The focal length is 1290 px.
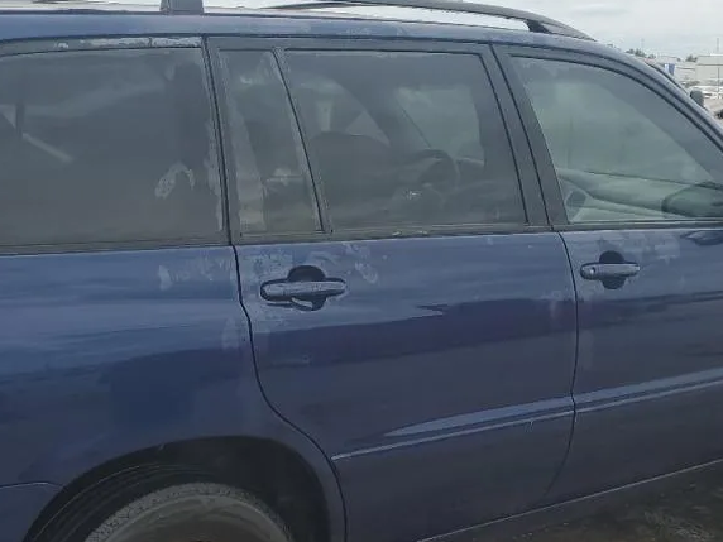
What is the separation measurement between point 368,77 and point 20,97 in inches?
39.3

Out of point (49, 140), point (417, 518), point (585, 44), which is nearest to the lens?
point (49, 140)

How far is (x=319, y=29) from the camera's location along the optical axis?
131 inches

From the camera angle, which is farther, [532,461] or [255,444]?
[532,461]

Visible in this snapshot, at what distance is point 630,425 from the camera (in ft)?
12.5

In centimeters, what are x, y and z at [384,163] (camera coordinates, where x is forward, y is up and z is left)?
(335, 27, -6)

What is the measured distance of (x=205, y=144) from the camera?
9.84 ft

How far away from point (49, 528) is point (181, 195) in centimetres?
80

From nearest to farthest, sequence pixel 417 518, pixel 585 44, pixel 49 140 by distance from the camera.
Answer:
pixel 49 140 < pixel 417 518 < pixel 585 44

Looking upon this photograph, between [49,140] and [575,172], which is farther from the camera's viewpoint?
[575,172]

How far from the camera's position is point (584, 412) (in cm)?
367

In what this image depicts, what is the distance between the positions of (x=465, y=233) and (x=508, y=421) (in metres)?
0.52

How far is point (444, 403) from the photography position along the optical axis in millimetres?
3314

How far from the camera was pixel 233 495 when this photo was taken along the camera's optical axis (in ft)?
9.52

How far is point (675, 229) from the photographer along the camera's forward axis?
4.01 metres

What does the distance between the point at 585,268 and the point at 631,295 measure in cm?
21

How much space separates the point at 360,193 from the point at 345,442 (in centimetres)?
63

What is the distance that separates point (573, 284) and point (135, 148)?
1340 millimetres

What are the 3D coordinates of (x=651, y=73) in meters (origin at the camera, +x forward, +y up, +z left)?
(4.18, 0.61, -0.91)

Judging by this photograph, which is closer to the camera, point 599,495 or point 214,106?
point 214,106

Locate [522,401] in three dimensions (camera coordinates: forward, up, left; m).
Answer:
(3.50, -0.35, -0.43)

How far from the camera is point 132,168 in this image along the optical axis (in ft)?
9.43

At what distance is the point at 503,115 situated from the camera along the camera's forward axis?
3.68 m
